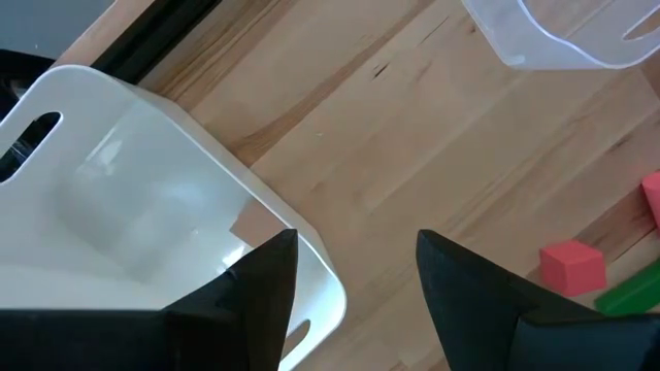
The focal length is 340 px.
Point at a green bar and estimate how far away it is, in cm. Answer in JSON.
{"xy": [633, 297], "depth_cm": 28.1}
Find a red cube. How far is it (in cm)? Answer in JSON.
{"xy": [571, 261], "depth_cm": 25.6}
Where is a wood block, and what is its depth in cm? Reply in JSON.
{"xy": [258, 226], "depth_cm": 23.4}
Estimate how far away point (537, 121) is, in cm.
25.7
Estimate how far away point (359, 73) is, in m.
0.242
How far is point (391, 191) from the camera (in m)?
0.261
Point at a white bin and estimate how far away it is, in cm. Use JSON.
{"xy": [125, 197], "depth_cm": 24.8}
